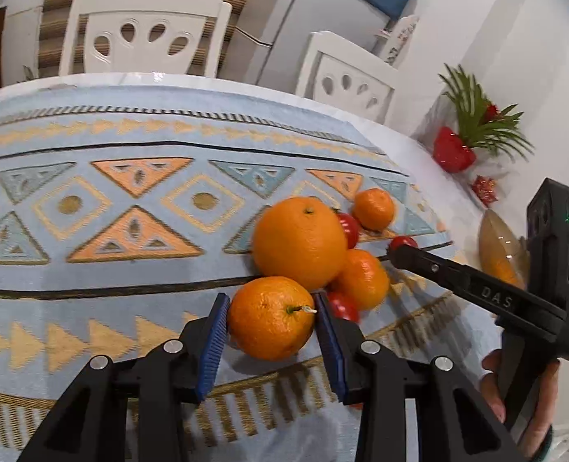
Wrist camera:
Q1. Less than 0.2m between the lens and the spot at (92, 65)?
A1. No.

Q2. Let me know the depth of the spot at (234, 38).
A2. About 1.105m.

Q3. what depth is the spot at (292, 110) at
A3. About 0.394m.

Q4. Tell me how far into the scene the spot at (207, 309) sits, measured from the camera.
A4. About 0.133m.

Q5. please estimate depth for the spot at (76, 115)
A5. About 0.173m.

